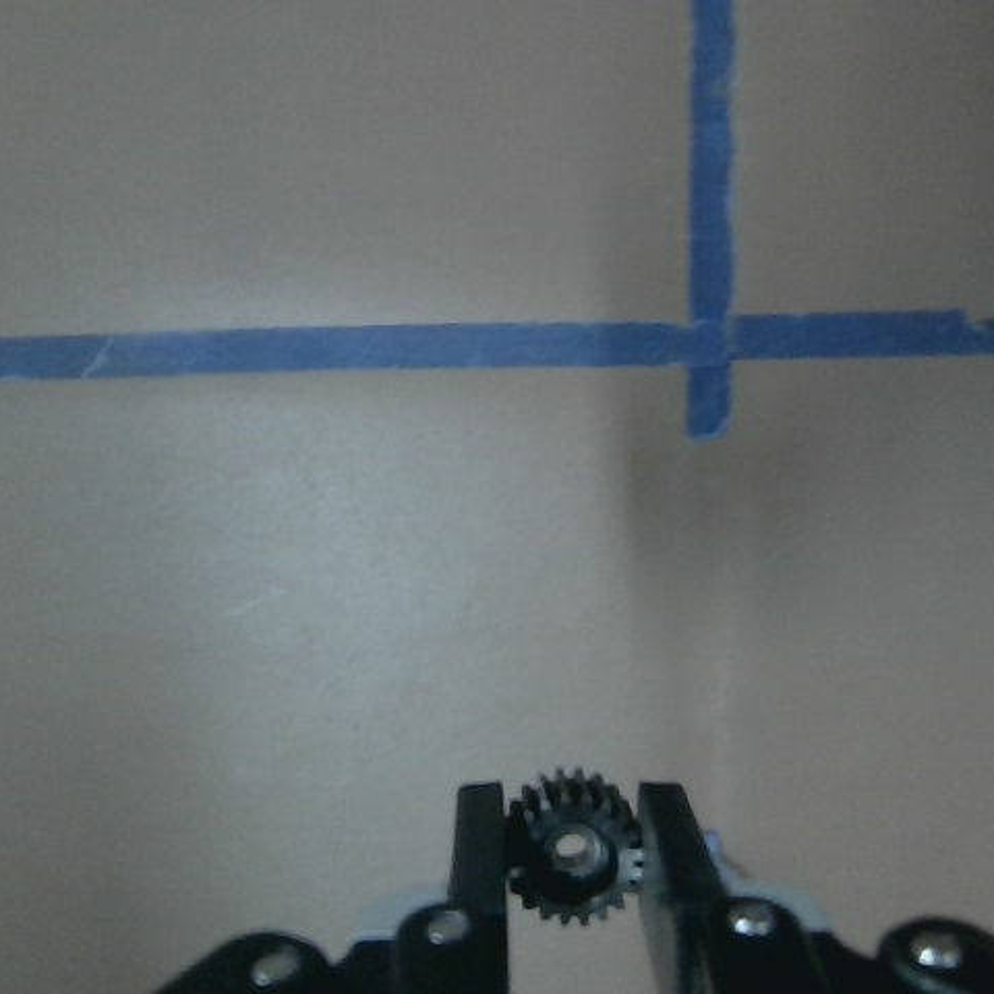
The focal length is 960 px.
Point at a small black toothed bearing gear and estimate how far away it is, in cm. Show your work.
Position in the image: (574, 837)
Edge pixels: (567, 776), (581, 922)
Apparent size = sqrt((581 - 567)^2 + (922 - 776)^2) = 147 px
Physical size ≈ 2.2 cm
Depth = focal length * physical size / apparent size = 960 * 2.2 / 147 = 14.4 cm
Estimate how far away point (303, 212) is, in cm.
21.2
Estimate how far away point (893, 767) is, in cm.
23.6
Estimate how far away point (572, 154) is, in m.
0.206
